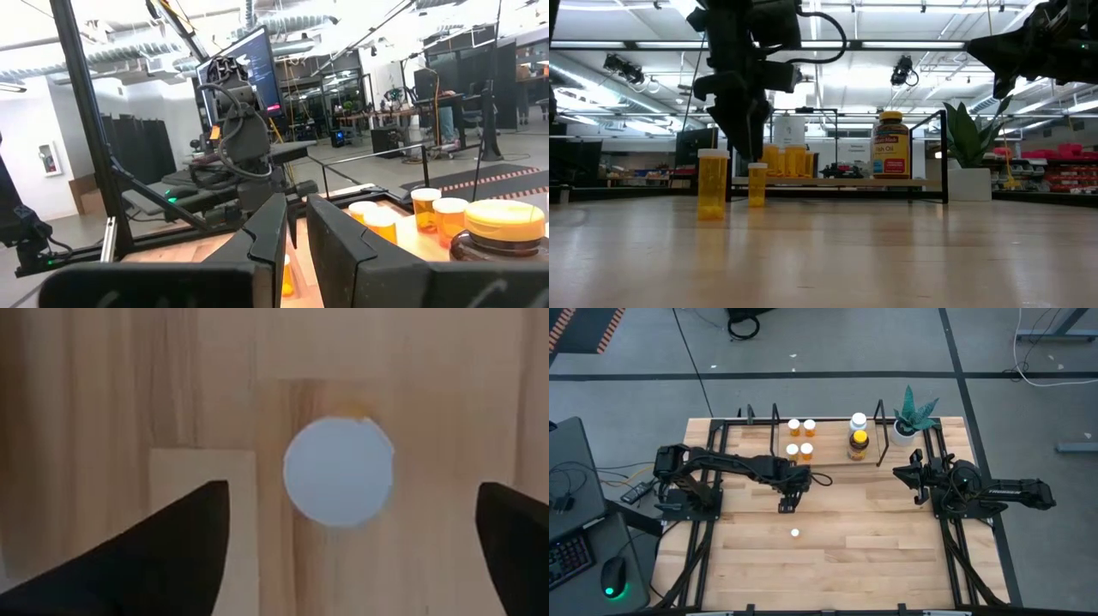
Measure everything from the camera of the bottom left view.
How much jaw opening does the white cap at pixel [339, 468] require, in inches? Digits only.
Answer:
1.1
